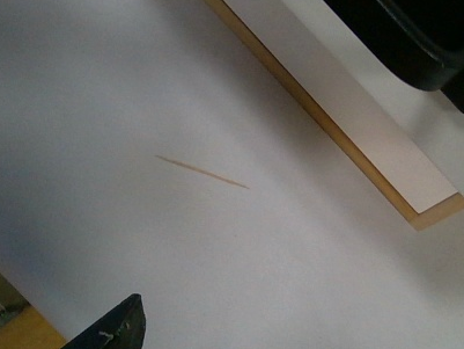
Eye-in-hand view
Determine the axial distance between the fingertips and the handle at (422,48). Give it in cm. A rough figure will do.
6 centimeters.
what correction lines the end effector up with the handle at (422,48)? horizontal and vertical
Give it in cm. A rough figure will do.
Right 3 centimeters, up 4 centimeters.
